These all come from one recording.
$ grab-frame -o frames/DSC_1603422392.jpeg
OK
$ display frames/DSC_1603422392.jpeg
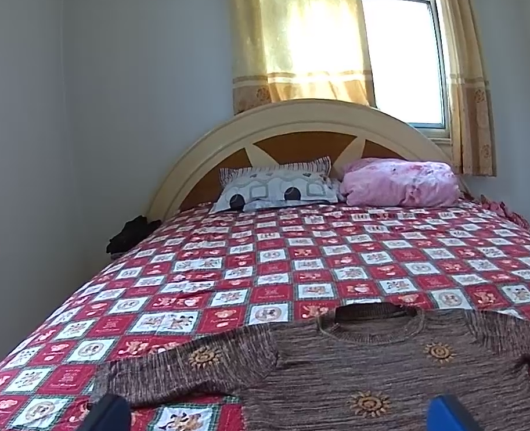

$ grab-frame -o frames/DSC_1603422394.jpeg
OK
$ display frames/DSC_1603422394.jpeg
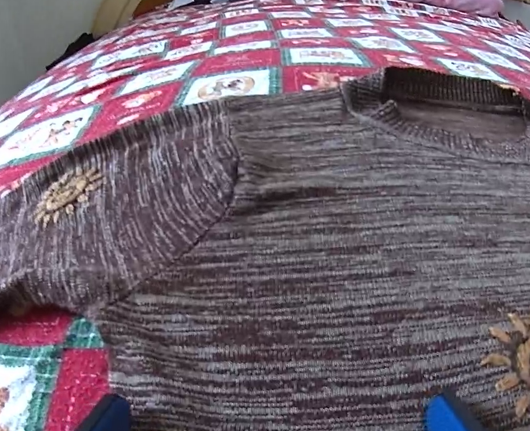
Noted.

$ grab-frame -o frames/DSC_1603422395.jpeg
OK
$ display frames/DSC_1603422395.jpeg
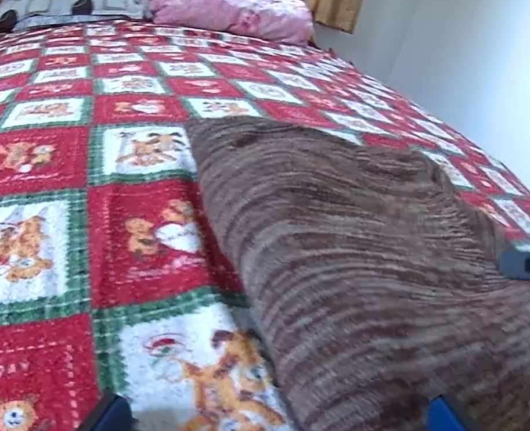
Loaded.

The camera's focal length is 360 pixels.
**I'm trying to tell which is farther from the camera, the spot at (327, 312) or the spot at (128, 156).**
The spot at (128, 156).

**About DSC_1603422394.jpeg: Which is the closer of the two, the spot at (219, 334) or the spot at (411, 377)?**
The spot at (411, 377).

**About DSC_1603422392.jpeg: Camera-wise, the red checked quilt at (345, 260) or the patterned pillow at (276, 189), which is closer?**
The red checked quilt.

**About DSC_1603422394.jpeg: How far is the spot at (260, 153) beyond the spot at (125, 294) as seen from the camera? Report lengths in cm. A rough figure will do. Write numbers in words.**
Seven centimetres.

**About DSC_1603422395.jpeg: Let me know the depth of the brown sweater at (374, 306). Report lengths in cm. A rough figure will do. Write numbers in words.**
Thirteen centimetres.

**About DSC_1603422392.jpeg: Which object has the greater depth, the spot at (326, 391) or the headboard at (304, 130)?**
The headboard at (304, 130).

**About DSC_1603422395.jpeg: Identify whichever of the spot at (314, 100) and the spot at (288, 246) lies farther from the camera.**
The spot at (314, 100).

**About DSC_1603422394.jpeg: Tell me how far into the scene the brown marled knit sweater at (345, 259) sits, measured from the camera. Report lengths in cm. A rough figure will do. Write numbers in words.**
Fourteen centimetres.

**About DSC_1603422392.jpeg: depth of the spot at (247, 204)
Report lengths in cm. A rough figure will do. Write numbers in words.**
One hundred seventy-three centimetres.

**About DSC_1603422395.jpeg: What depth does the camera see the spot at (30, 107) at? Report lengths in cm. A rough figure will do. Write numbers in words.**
Twenty-nine centimetres.

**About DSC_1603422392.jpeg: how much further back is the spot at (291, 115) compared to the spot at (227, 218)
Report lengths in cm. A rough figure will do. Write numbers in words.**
Thirty-two centimetres.

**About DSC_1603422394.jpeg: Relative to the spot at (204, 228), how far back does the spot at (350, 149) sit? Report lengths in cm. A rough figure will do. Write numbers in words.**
Four centimetres.

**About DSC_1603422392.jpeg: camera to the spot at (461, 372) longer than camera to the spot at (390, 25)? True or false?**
False.

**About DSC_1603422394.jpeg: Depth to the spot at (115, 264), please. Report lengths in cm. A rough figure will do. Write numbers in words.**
Sixteen centimetres.

